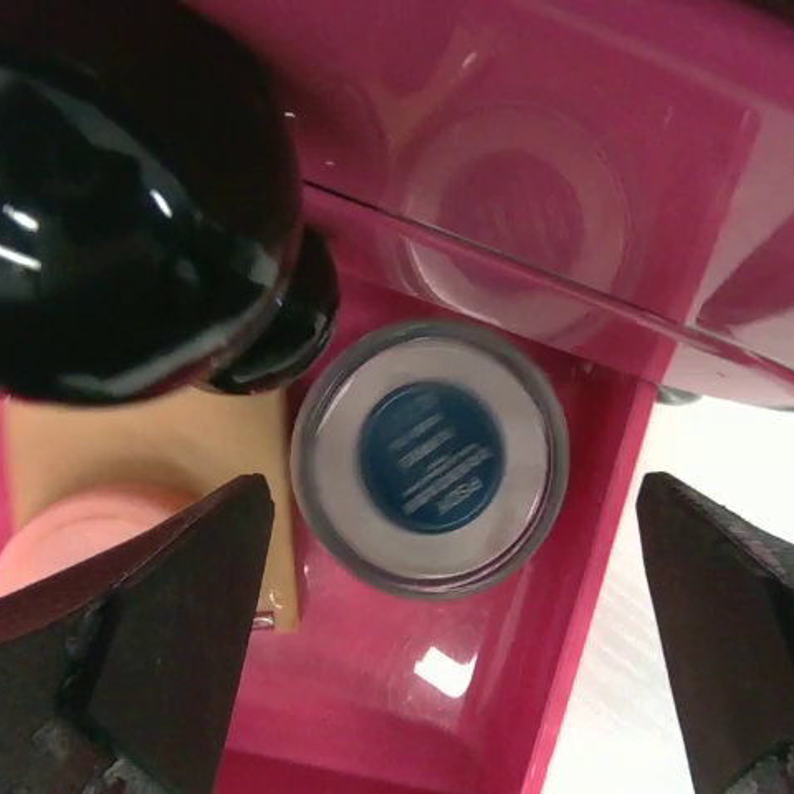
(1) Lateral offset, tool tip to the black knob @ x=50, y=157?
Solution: left 23mm
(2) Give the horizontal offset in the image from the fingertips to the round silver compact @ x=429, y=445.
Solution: left 5mm
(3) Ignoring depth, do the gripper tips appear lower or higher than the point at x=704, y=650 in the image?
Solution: higher
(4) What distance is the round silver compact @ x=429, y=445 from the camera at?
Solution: roughly 145mm
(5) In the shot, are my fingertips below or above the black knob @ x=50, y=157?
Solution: below
